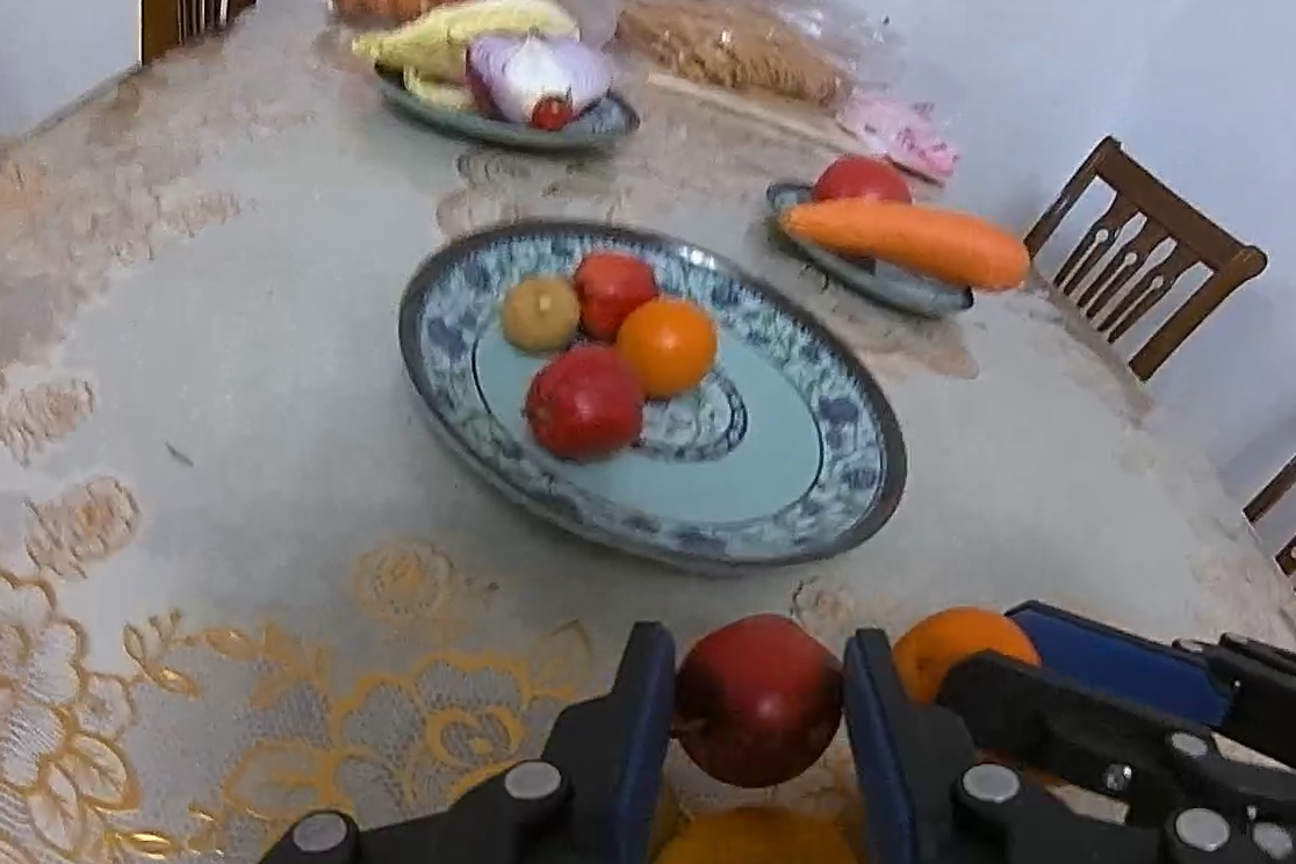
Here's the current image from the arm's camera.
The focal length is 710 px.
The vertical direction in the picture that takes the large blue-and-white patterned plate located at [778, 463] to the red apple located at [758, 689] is down.
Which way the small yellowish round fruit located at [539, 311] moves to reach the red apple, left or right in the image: right.
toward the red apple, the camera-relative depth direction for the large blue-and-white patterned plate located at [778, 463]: closer
